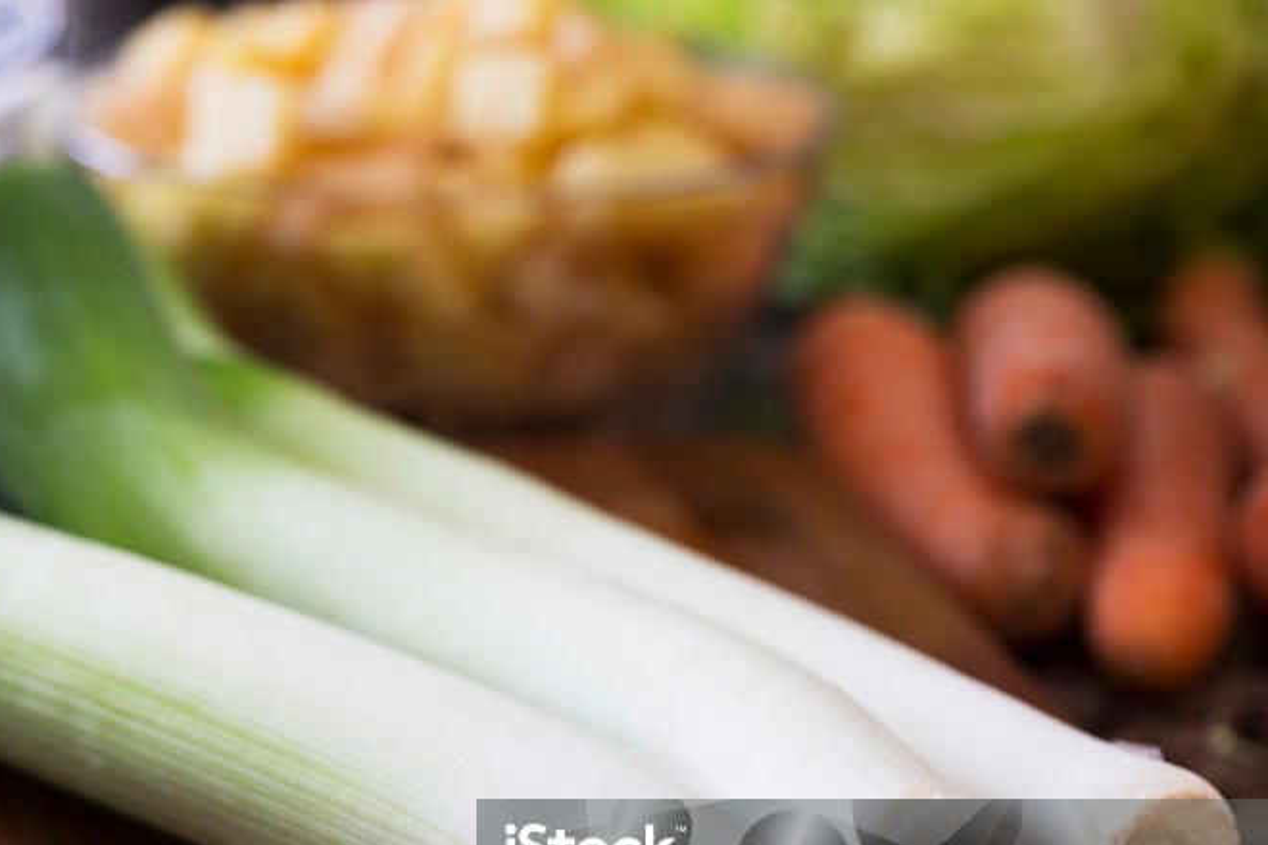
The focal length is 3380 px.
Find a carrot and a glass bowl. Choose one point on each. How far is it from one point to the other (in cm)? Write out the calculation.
Carrot: pixel (932, 467), depth ≈ 78.3 cm
Glass bowl: pixel (487, 269), depth ≈ 77.5 cm
Difference across the image ≈ 11.3 cm
Depth difference = 78.3 − 77.5 = 0.8 cm
Distance = √(difference across the image² + depth difference²) = √(11.3² + 0.8²) = 11.3 cm
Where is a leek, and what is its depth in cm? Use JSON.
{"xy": [8, 659], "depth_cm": 63.7}
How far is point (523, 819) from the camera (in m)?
0.574
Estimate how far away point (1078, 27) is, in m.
0.872
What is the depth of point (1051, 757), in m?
0.600
